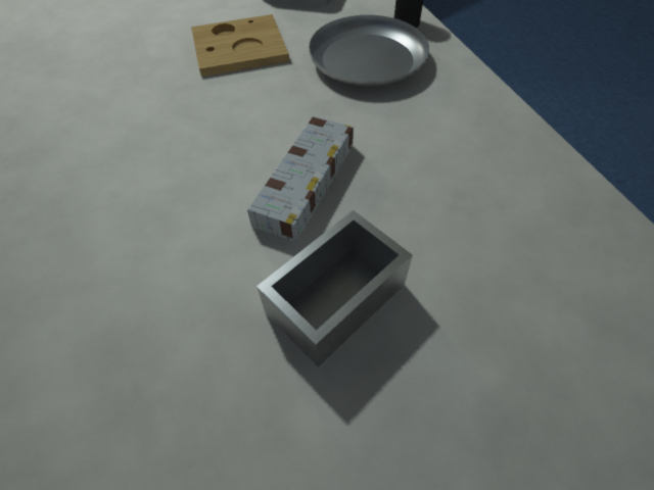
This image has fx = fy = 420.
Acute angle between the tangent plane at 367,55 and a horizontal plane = 0 degrees
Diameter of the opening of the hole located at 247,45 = 43 millimetres
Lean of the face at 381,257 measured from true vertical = 0 degrees
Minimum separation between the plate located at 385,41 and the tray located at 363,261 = 230 millimetres
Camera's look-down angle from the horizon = 55 degrees
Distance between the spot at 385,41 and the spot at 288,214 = 361 millimetres
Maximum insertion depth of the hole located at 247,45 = 5 millimetres
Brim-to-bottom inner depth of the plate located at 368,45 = 19 millimetres
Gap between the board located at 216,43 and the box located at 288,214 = 157 millimetres
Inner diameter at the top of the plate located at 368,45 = 160 millimetres
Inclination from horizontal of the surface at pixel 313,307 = 0 degrees
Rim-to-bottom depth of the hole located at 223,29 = 10 millimetres
